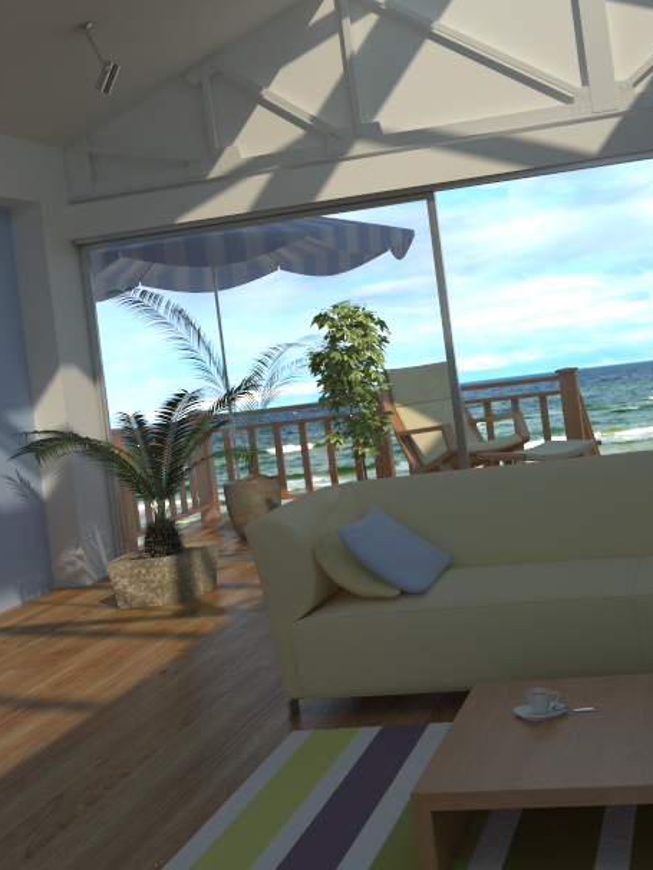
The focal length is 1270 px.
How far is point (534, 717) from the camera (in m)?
3.110
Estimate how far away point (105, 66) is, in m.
6.171
